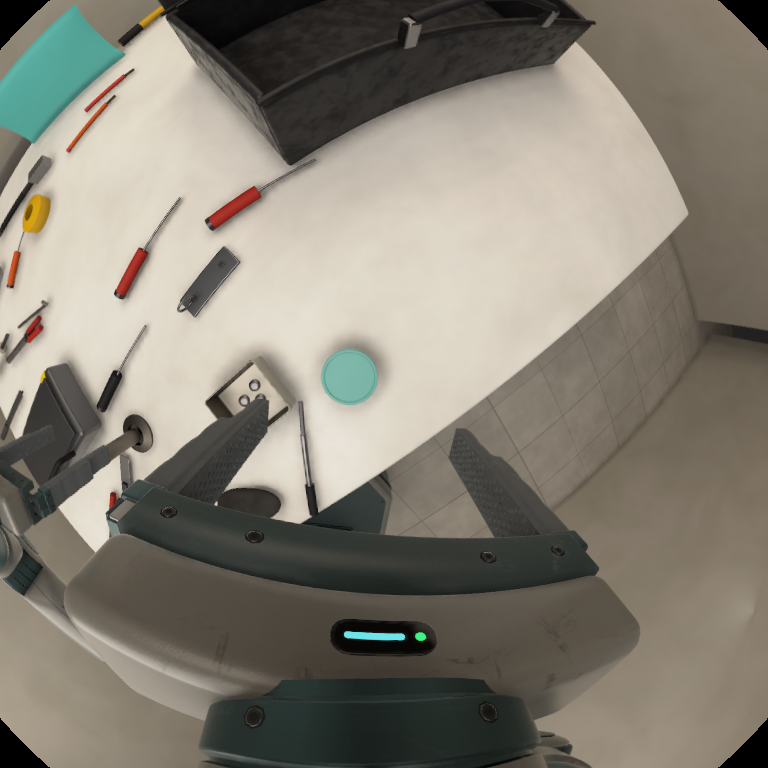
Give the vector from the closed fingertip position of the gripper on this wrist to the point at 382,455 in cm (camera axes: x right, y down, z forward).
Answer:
(1.2, 12.1, 44.0)

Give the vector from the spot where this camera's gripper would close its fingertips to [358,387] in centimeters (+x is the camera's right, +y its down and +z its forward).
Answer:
(-3.2, -2.6, 35.8)

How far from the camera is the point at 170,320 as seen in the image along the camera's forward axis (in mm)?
537

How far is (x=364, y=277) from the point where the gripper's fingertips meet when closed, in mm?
427

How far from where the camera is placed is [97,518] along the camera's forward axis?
2.050 ft

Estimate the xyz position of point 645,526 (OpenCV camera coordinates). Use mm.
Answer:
(1357, 740, 1058)

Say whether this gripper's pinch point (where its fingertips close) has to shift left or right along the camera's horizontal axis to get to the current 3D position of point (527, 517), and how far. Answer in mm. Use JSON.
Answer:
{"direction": "right", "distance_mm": 73}

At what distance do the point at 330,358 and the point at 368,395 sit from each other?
98 millimetres

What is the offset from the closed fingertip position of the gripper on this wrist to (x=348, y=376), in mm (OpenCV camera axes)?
(-50, -46, 352)

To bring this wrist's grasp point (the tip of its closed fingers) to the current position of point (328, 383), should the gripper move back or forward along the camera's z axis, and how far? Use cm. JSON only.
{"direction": "forward", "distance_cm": 35.1}

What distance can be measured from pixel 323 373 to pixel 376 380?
9.8cm

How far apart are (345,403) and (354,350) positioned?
0.100 m

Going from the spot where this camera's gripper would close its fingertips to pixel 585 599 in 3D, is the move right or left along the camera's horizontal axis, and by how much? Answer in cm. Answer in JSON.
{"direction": "right", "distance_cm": 6.4}

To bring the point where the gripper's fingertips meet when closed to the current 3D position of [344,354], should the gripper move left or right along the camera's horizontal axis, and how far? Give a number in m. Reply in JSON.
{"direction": "left", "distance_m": 0.056}

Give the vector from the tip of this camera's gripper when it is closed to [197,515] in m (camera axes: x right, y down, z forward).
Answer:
(-0.032, 0.001, -0.143)

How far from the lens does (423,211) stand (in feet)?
1.770

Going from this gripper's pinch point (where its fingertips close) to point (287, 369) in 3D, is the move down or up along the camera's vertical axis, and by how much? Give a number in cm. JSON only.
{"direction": "up", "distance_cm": 6.1}

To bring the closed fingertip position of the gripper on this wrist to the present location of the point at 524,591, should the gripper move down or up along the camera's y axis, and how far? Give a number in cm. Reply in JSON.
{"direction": "down", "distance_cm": 1.6}

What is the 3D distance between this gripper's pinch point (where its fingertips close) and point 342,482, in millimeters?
490

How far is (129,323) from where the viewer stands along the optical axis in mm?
525
